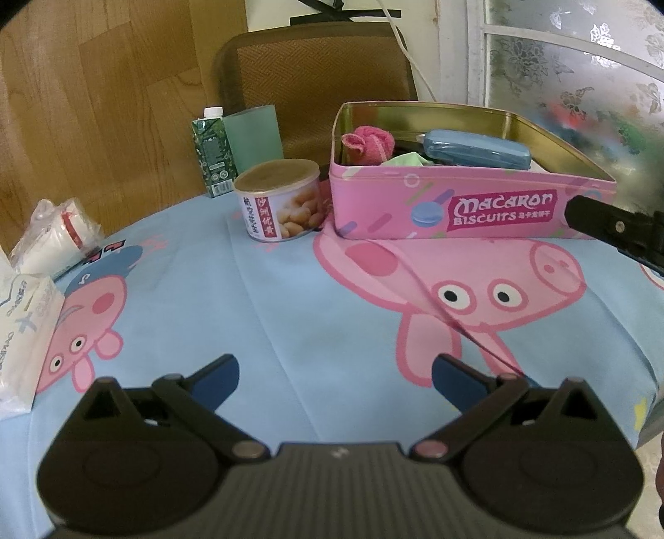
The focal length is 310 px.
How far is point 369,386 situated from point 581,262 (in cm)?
23.5

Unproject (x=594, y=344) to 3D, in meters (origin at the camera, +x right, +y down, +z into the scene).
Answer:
(0.185, 0.043, 0.166)

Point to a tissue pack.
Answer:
(25,332)

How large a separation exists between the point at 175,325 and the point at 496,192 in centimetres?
28.3

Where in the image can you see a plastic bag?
(54, 236)

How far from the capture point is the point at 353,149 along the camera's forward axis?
1.160ft

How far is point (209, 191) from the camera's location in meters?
0.410

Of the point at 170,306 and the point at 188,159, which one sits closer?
the point at 170,306

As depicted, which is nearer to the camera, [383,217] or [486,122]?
[383,217]

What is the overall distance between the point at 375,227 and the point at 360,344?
0.375 ft

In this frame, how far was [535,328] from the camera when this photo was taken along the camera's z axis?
18.6 centimetres

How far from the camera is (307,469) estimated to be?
52 mm

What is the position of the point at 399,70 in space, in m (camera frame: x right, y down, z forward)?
(0.110, -0.404, 0.472)

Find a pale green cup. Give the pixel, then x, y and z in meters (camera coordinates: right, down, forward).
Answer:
(254, 135), at (-0.123, -0.213, 0.392)

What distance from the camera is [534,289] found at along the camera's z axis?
0.212 meters

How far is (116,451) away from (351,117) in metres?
0.522

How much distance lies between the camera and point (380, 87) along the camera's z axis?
1.581ft

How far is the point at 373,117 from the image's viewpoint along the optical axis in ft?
1.512

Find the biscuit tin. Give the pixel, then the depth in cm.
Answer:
(457, 207), 24.4 cm

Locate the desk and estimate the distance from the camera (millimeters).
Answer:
[270, 311], 219 millimeters

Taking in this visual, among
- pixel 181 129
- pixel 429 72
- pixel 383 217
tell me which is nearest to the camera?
pixel 383 217

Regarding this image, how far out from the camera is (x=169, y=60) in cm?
31.3

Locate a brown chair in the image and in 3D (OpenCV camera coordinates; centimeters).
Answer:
(316, 79), at (-4.1, -33.8, 42.6)
